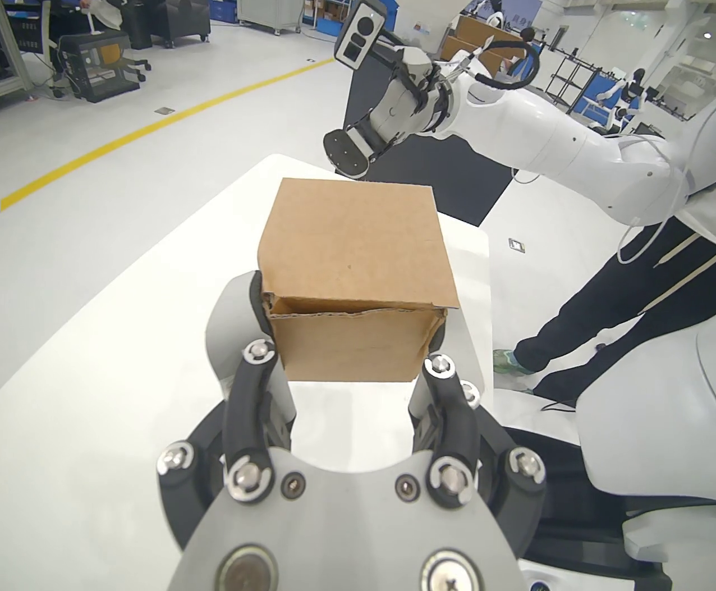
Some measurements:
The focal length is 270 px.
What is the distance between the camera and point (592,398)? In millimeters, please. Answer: 375 mm
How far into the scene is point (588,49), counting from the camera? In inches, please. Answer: 189.0 in
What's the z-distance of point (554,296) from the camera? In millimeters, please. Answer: 1761 mm
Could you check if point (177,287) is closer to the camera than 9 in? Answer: nope
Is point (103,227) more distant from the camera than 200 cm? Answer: nope
